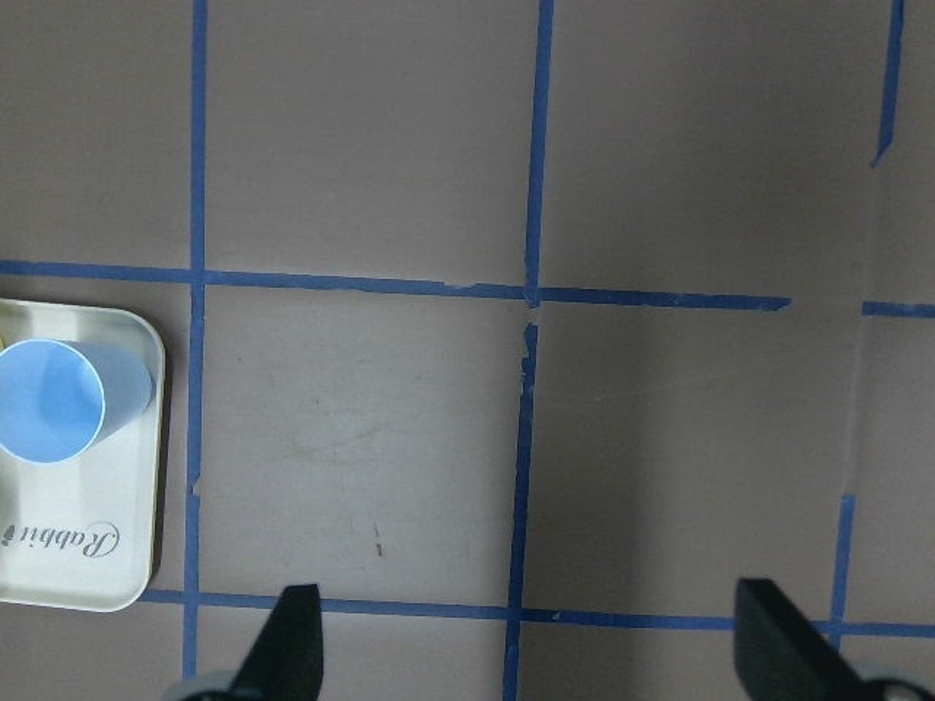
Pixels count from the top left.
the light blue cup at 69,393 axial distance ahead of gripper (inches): 12.4
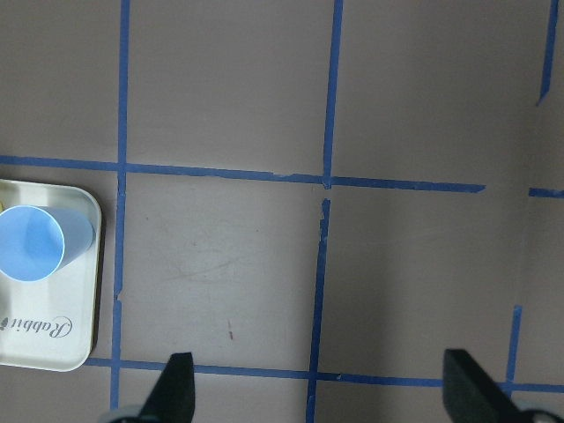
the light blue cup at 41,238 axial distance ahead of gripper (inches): 12.1
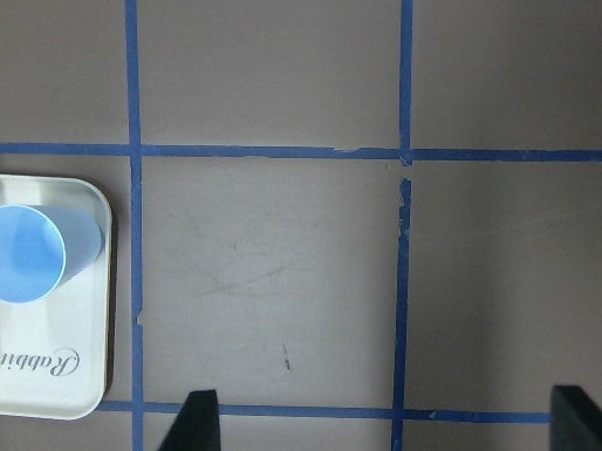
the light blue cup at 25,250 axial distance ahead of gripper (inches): 12.0
